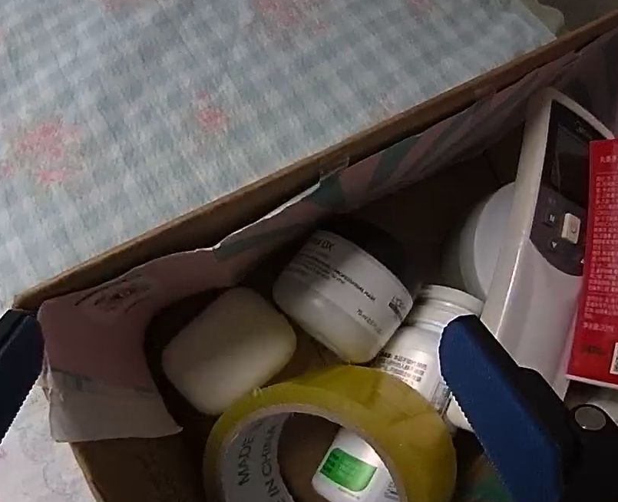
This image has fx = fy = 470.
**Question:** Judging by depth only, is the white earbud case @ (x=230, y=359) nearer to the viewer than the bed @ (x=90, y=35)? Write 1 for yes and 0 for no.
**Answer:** 1

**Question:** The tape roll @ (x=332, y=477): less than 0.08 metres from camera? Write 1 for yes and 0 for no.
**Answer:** 0

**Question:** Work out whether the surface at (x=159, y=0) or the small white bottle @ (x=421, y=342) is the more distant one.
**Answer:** The surface at (x=159, y=0).

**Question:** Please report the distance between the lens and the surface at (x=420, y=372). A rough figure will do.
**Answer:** 0.19 metres.

